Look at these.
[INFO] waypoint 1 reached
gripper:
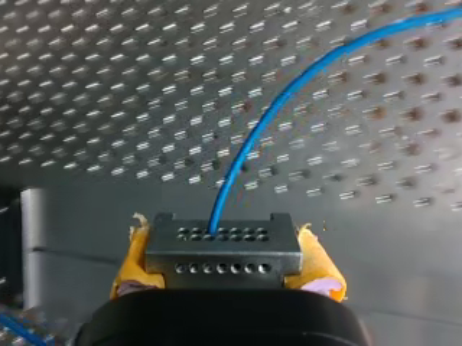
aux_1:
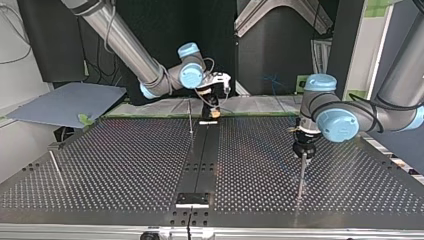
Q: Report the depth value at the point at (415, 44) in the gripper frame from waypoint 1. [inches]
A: About 9.9 inches.
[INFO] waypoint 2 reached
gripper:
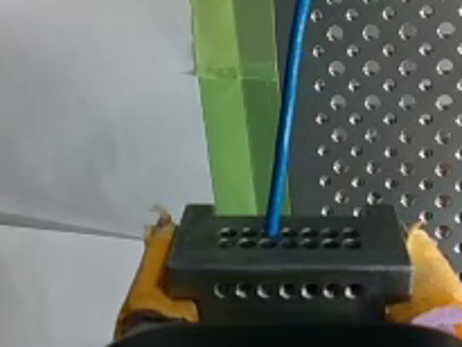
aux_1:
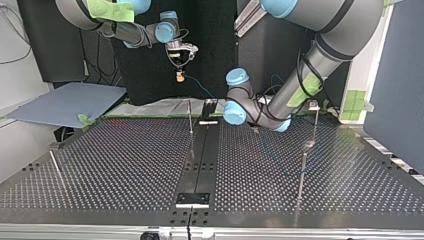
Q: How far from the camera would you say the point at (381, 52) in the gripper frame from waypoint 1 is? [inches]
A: About 10.1 inches.
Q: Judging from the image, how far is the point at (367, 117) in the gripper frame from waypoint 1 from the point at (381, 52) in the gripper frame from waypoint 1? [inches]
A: About 1.5 inches.
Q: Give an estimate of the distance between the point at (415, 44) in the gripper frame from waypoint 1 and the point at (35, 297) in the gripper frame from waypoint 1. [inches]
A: About 12.7 inches.
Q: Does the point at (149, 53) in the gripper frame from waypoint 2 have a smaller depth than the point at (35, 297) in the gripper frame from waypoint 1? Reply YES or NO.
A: NO.
